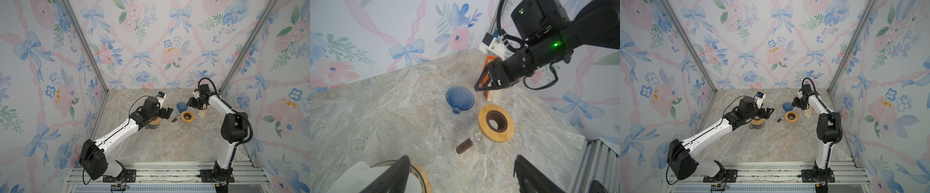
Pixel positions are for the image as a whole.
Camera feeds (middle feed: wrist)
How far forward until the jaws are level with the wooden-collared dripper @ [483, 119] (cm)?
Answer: 17 cm
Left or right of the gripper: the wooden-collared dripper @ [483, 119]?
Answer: right
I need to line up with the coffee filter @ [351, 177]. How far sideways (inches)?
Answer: left 5 in
